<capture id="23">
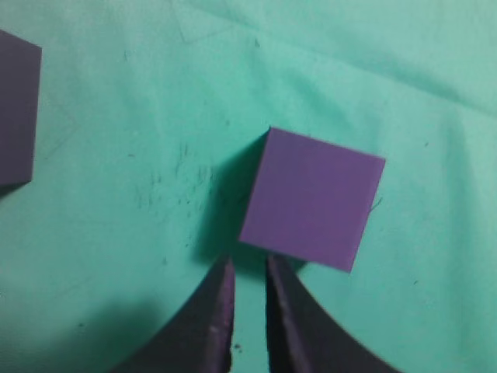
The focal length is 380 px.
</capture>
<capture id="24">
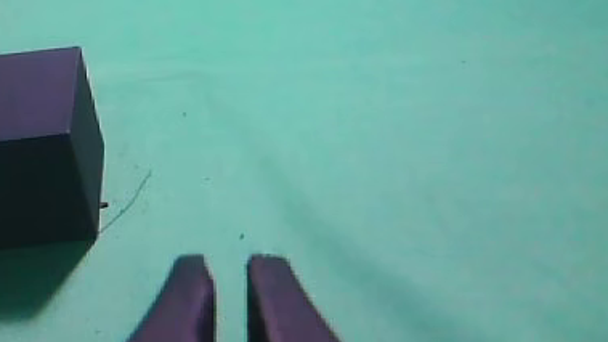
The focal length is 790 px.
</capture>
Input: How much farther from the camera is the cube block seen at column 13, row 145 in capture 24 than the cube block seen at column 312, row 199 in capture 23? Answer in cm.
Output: 8.8 cm
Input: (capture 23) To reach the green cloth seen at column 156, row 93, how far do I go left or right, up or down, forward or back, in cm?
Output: 5.0 cm left; 2.3 cm up; 12.4 cm forward
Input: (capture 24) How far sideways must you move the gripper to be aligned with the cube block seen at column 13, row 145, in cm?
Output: 6.8 cm left
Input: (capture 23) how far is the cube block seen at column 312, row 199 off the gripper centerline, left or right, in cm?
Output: 3.2 cm right
